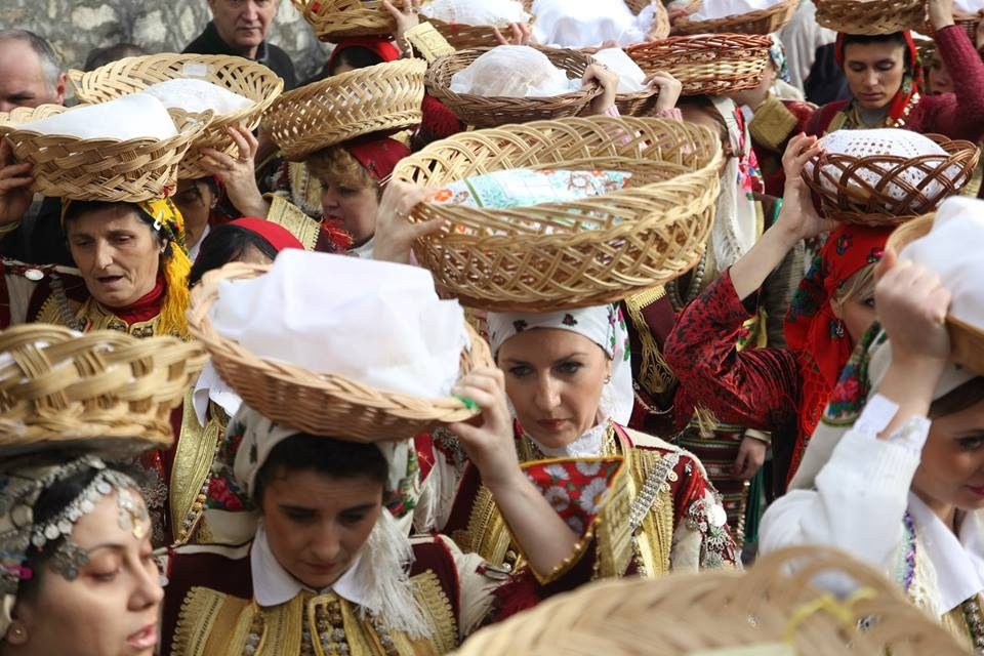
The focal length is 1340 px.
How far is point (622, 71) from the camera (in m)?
4.891
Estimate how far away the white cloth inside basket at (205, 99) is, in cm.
459.8
